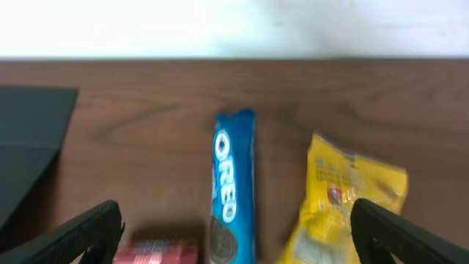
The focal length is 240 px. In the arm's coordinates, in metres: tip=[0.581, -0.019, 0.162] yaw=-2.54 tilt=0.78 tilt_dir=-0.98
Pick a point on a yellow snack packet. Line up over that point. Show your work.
Yellow snack packet: pixel (349, 177)
Where the gripper would land: (231, 218)
Offset right in the image ≈ 0.118 m
Offset up in the image ≈ 0.040 m
Image right, in the arm's axes = (cos(yaw), sin(yaw)) = (cos(-2.54), sin(-2.54)) = (-0.824, -0.566)
Image up, in the arm's axes = (-sin(yaw), cos(yaw)) = (0.566, -0.824)
Move = offset right * image right + offset up * image up = 0.118 * (-0.824, -0.566) + 0.040 * (0.566, -0.824) = (-0.075, -0.100) m
Goal = tip + move = (0.581, -0.019) + (-0.075, -0.100) = (0.506, -0.119) m
Length of the move = sqrt((-0.075)^2 + (-0.100)^2) = 0.125 m
Lined up before the move (within 0.02 m)? 0.125 >= 0.02, so no
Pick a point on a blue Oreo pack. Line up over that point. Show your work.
Blue Oreo pack: pixel (233, 224)
Where the gripper would land: (231, 218)
Offset right in the image ≈ 0.002 m
Offset up in the image ≈ -0.005 m
Image right, in the arm's axes = (cos(yaw), sin(yaw)) = (cos(-2.54), sin(-2.54)) = (-0.824, -0.566)
Image up, in the arm's axes = (-sin(yaw), cos(yaw)) = (0.566, -0.824)
Move = offset right * image right + offset up * image up = 0.002 * (-0.824, -0.566) + (-0.005) * (0.566, -0.824) = (-0.004, 0.003) m
Goal = tip + move = (0.581, -0.019) + (-0.004, 0.003) = (0.577, -0.016) m
Length of the move = sqrt((-0.004)^2 + 0.003^2) = 0.005 m
Lined up before the move (within 0.02 m)? 0.005 < 0.02, so yes
